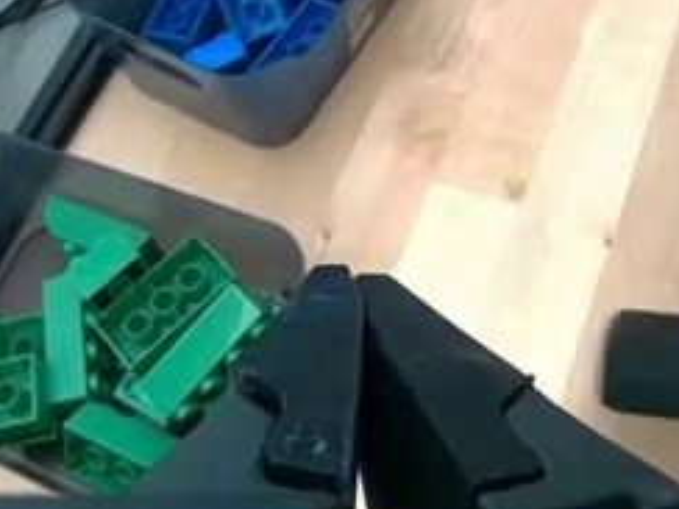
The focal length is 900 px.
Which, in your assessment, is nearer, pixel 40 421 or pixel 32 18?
pixel 40 421

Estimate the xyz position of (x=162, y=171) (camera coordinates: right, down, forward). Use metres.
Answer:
(-0.101, -0.048, 0.504)

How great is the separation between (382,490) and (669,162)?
41.6 centimetres

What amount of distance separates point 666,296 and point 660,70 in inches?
5.09

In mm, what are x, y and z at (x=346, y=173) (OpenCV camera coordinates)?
(3, -44, 487)

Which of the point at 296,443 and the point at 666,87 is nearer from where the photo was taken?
the point at 296,443

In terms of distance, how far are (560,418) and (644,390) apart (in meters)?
0.287

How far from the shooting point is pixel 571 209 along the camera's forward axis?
1.517 feet

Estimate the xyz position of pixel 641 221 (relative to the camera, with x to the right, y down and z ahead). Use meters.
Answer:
(0.148, -0.018, 0.456)

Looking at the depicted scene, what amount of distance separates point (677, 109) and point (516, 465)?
1.486ft

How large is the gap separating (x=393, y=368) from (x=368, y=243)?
38.8 cm

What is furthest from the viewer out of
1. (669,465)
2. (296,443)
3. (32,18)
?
(32,18)

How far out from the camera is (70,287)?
427 mm

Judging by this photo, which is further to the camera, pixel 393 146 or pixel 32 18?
pixel 32 18

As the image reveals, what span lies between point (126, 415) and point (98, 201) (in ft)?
0.349

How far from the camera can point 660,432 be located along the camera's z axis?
0.414 metres

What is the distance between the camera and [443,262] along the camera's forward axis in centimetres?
46.0

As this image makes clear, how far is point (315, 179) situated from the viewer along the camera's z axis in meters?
0.489

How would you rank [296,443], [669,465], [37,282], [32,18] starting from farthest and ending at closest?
[32,18] → [37,282] → [669,465] → [296,443]

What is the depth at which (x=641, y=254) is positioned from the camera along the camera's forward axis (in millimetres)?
448

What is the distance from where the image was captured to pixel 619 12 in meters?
0.507

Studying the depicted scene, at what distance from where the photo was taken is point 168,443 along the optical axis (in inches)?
16.04

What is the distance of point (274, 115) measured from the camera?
47.1cm
